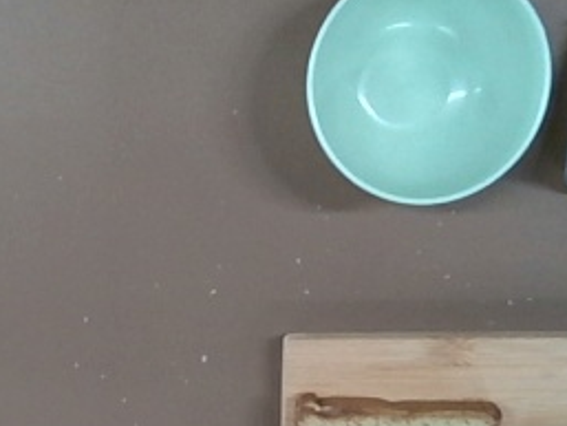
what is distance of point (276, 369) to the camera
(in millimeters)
approx. 507 millimeters
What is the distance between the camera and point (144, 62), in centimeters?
approx. 48.1 centimeters
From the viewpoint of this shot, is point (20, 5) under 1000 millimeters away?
yes
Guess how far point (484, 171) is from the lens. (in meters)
approx. 0.450 meters
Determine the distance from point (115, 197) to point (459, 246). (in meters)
approx. 0.199 meters
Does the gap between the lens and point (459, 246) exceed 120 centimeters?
no
